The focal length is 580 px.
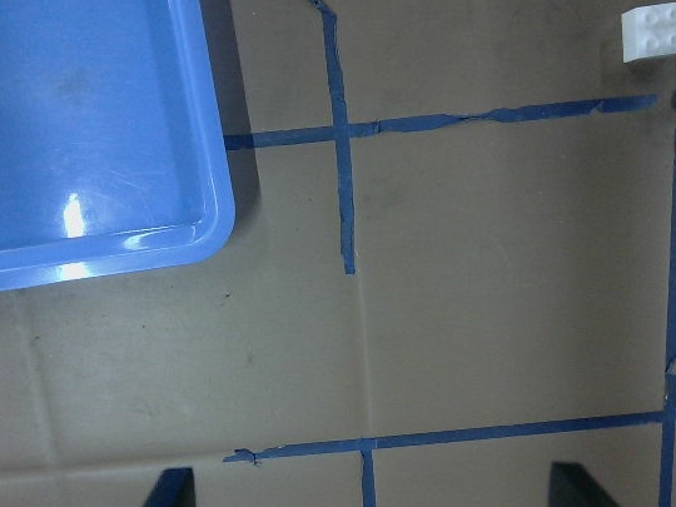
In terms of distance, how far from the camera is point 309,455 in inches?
17.71

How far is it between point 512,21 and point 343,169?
0.149 metres

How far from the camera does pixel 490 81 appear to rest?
1.307 ft

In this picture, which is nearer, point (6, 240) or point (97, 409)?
point (6, 240)

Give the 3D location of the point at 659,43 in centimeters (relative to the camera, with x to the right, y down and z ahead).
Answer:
(20.7, -13.5, 37.6)

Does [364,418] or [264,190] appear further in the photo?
[364,418]

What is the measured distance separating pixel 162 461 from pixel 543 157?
367mm

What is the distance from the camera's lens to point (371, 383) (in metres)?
0.439

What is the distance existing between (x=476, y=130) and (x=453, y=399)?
0.202 metres

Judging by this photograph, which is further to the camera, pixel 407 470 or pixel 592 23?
pixel 407 470

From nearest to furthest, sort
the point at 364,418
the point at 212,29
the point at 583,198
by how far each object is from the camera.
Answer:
the point at 212,29
the point at 583,198
the point at 364,418

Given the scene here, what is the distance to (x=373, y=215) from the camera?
415 millimetres

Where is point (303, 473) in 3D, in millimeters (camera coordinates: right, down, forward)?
(-27, 174, 453)

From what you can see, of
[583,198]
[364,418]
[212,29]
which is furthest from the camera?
[364,418]

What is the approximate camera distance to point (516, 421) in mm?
448

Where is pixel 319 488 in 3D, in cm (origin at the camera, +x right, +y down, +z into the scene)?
(-1.4, 18.7, 45.6)

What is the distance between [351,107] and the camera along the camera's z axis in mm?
399

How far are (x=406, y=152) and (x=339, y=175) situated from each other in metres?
0.049

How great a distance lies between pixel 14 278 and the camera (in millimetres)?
390

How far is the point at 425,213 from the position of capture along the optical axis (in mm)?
415

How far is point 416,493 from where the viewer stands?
45.9 cm

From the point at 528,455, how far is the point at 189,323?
282 millimetres

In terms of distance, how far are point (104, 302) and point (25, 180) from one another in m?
0.101
